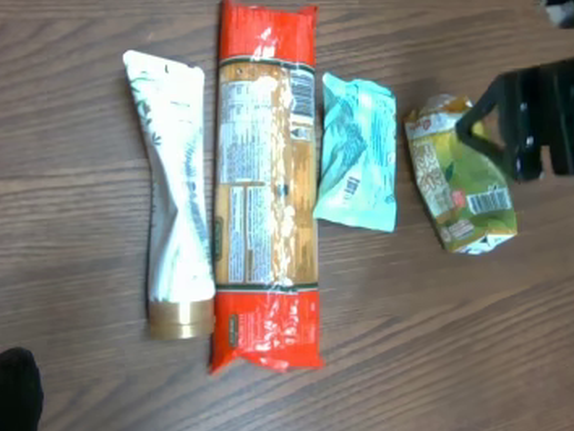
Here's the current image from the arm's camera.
Q: Is the breadth of the orange-wrapped packet at (265, 226) smaller than 11 cm?
A: Yes
Q: How long do you think the orange-wrapped packet at (265, 226) is in centimetres? Number only.
A: 29
Q: Depth to the green packet at (462, 185), please. (in centimetres) Number only.
A: 45
